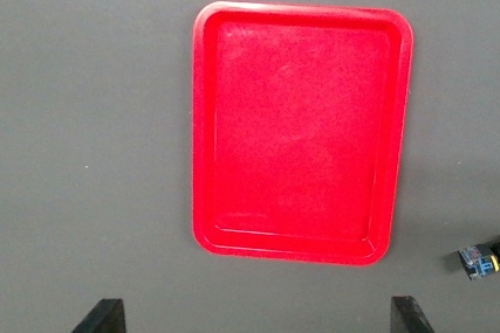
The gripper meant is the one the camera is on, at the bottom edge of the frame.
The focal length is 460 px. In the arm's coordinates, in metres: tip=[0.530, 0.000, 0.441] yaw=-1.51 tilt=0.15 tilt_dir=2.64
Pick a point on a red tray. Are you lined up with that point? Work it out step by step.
Red tray: at (302, 144)
Spot straight below the gripper: (307, 129)
Offset right in the picture ≈ -0.007 m
Offset up in the picture ≈ -0.020 m
Picture right, in the arm's axes = (cos(yaw), sin(yaw)) = (cos(-1.51), sin(-1.51)) = (0.061, -0.998)
Picture up, in the arm's axes = (-sin(yaw), cos(yaw)) = (0.998, 0.061)
Move = offset right × picture right + offset up × picture up = -0.007 × (0.061, -0.998) + (-0.020) × (0.998, 0.061) = (-0.020, 0.006) m
Target = tip + move = (0.530, 0.000) + (-0.020, 0.006) = (0.510, 0.006) m
Distance to move = √((-0.020)² + 0.006²) = 0.021 m
Lined up (within 0.02 m)? 0.021 ≥ 0.02, so no
